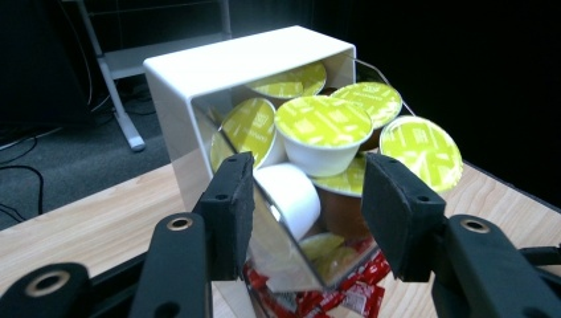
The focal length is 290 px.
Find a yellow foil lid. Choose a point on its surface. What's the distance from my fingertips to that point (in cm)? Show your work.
Where the fingertips would meet: pixel (305, 178), depth ≈ 11.4 cm
Yellow foil lid: pixel (416, 142), depth ≈ 17.8 cm
Forward = object depth - fingertip depth = 17.8 - 11.4 = 6.4 cm
Right of the fingertips ≈ 7.4 cm
Down from the fingertips ≈ -1.8 cm
Total distance = √(forward² + right² + down²) = √(6.4² + 7.4² + (-1.8)²) = 9.9 cm
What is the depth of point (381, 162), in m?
0.092
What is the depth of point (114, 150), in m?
1.479
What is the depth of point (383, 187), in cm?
8.6
